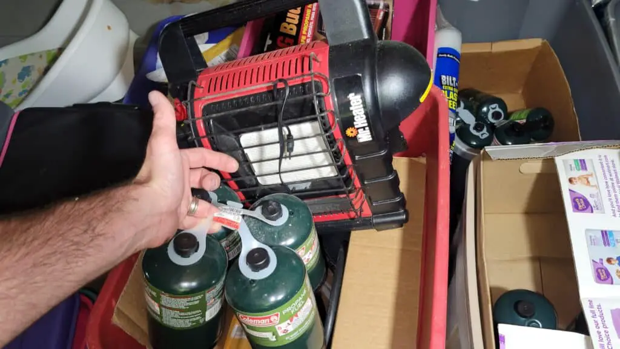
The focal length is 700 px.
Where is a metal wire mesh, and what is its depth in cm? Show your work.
Location: (281, 117)
Edges: (191, 86), (363, 197)
Apparent size = sqrt((363 - 191)^2 + (197 - 86)^2) = 205 px
True size ≈ 24.6 cm
Depth = focal length * true size / apparent size = 700 * 24.6 / 205 = 84.0 cm
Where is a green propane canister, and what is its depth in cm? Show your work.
Location: (273, 297)
Edges: (241, 222), (302, 348)
Apparent size = sqrt((302 - 241)^2 + (348 - 222)^2) = 140 px
True size ≈ 16.0 cm
Depth = focal length * true size / apparent size = 700 * 16.0 / 140 = 80.0 cm
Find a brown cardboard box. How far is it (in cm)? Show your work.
Location: (362, 284)
Edges: (129, 334), (419, 262)
Apparent size = sqrt((419 - 129)^2 + (334 - 262)^2) = 299 px
True size ≈ 38.9 cm
Depth = focal length * true size / apparent size = 700 * 38.9 / 299 = 91.1 cm
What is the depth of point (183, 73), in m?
0.881
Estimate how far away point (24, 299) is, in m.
0.686
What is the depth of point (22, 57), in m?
1.211
